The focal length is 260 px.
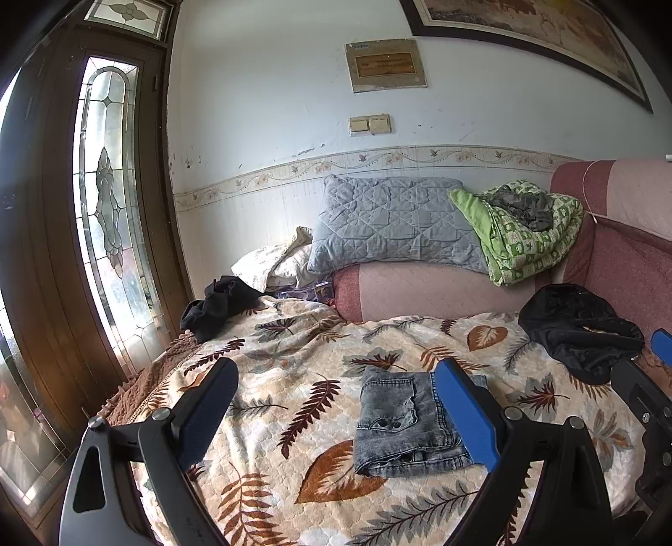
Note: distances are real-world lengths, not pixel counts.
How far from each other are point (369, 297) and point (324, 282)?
0.164m

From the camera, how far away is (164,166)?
100.5cm

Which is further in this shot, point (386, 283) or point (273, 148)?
point (273, 148)

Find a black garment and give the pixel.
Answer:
[584,331]

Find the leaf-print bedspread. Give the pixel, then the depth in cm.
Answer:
(293, 482), 30.0 cm

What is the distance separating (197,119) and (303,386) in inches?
55.14

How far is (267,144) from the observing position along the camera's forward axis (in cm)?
101.9

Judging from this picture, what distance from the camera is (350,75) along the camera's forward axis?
2.745 feet

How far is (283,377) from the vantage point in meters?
0.542

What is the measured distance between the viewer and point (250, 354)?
63.2 centimetres

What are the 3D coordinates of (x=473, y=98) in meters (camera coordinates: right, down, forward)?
(0.593, -0.822, 0.760)

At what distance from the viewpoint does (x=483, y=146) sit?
2.721 ft

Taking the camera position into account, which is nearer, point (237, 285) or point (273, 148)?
point (237, 285)

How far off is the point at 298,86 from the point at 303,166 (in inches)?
16.02

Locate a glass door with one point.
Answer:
(109, 209)

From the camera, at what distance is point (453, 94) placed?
30.62 inches

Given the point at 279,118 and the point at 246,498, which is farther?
the point at 279,118

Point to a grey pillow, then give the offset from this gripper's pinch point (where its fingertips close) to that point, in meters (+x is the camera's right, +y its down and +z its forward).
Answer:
[390,222], offset (0.176, -0.247, 0.661)

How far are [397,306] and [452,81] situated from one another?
1001 mm

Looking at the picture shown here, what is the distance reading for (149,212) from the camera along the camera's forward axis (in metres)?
0.972

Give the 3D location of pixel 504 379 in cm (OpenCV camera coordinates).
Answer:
(36.0, 19.2, 43.7)
